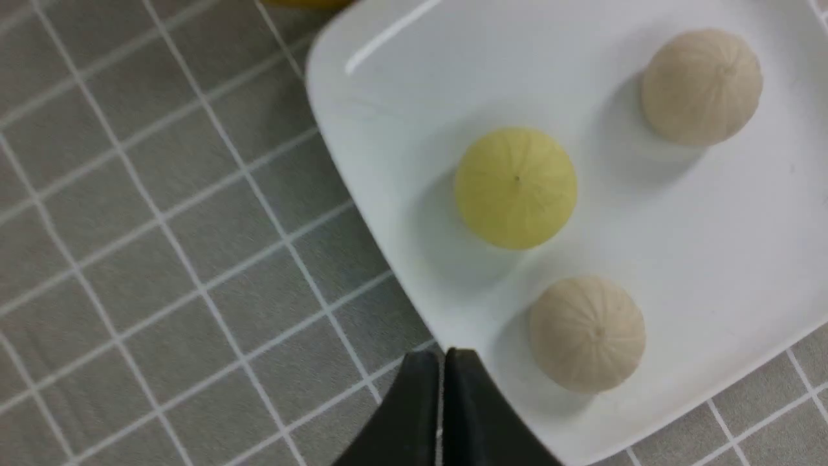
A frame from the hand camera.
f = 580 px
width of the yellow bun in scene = 5.4 cm
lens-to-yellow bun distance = 25.2 cm
